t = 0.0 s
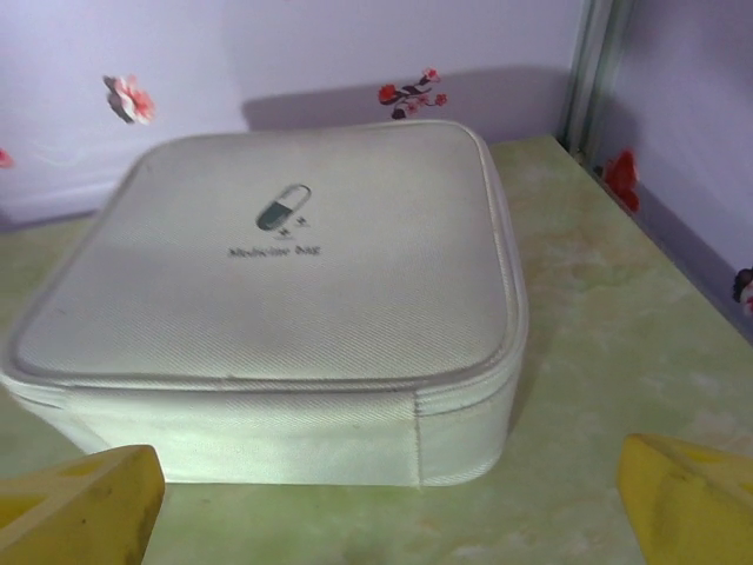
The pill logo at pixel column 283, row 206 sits 205 mm from the gripper's fingertips.
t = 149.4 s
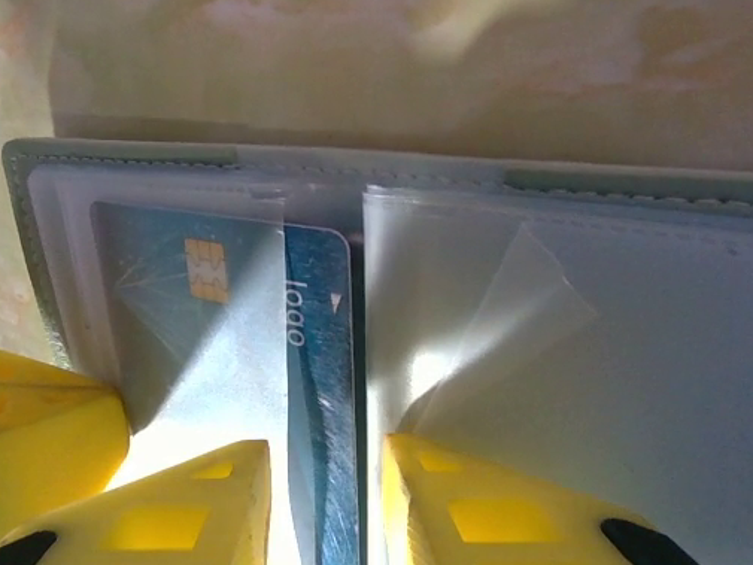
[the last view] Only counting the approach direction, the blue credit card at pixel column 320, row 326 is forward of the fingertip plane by 8 mm.
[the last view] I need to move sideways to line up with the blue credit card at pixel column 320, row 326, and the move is 1 mm left.
